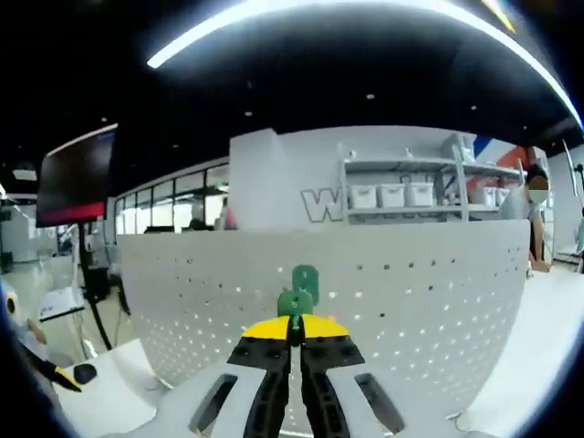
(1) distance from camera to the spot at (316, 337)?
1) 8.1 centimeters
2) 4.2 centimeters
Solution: 1
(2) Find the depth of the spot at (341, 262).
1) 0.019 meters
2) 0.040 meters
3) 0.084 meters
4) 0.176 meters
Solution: 4
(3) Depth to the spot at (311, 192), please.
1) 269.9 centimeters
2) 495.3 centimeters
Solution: 1
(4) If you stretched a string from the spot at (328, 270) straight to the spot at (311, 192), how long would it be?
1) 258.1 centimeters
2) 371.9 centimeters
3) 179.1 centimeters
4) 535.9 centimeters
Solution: 1
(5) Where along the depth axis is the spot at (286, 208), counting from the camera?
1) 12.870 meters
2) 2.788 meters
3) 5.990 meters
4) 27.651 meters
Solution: 2
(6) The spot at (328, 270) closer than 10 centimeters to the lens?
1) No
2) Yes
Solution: 1
